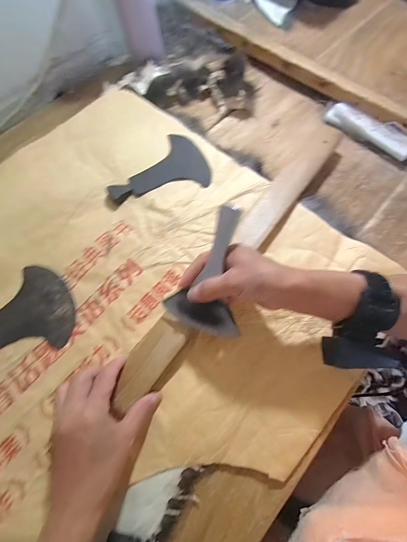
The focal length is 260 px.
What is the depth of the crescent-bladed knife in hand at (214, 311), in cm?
28.0
